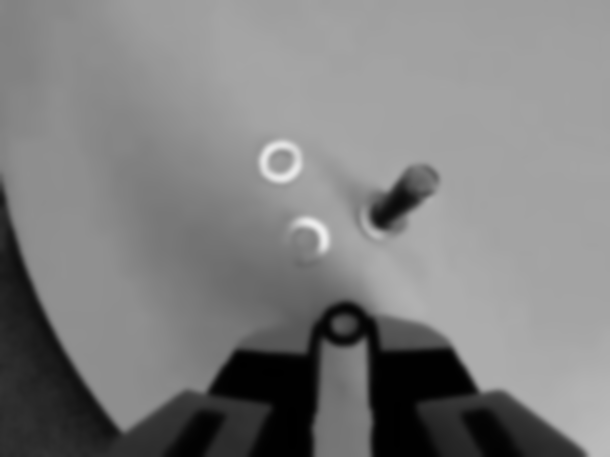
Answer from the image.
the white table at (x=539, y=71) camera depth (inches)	5.4
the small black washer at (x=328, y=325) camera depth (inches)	5.0
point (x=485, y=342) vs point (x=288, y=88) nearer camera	point (x=485, y=342)
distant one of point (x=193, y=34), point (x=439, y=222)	point (x=193, y=34)
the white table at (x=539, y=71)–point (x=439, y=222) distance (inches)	4.6
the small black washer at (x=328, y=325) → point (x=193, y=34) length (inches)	6.5
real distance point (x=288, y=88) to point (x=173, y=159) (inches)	2.5
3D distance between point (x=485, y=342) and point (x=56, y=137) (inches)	10.1
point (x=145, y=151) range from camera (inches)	5.7
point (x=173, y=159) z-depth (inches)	5.6
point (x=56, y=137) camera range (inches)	6.0
